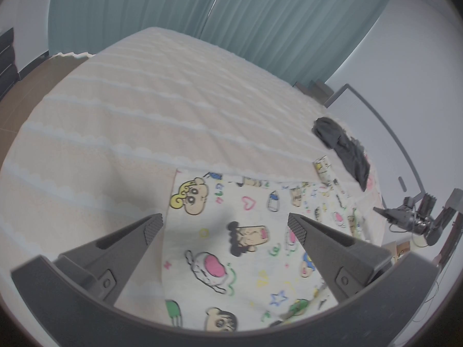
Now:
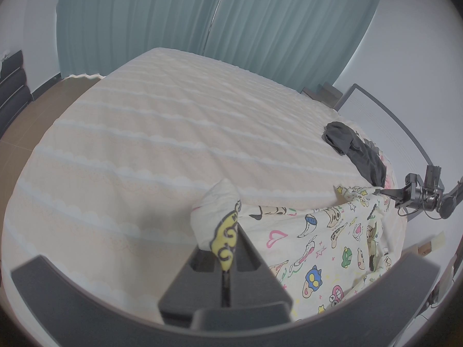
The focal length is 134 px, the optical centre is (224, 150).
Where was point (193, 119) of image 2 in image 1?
[192, 101]
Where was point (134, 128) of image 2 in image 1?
[131, 105]
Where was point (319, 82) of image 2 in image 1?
[312, 78]
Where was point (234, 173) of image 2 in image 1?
[233, 155]
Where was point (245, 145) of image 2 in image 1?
[242, 130]
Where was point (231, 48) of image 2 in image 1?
[228, 34]
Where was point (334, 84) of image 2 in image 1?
[326, 82]
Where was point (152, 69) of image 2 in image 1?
[148, 48]
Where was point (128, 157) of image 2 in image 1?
[126, 134]
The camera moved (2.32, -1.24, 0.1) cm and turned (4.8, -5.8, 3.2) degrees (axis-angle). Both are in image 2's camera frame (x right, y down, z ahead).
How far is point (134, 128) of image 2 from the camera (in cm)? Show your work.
Same point in image 1: (131, 105)
Lens distortion: too large to triangulate
Depth by eye ≈ 22.4 cm
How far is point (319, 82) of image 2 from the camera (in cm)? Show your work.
Same point in image 1: (312, 78)
Lens distortion: too large to triangulate
Depth by eye ≈ 143.4 cm
